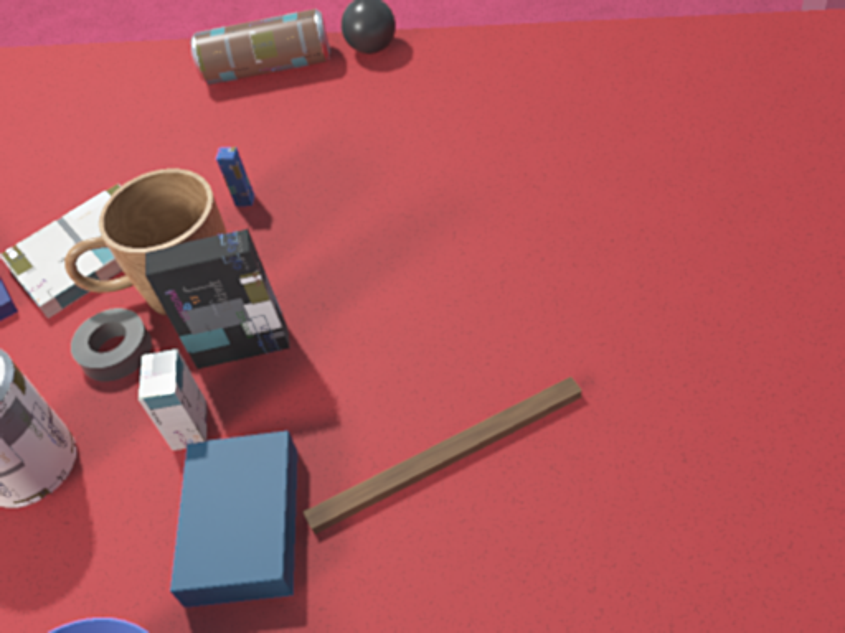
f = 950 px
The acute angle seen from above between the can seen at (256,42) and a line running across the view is 7°.
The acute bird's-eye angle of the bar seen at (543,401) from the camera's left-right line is 26°.
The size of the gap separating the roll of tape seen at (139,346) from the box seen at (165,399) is 2.2 inches.
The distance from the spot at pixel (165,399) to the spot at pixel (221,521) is 3.7 inches.
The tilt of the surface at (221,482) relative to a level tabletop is 0°.
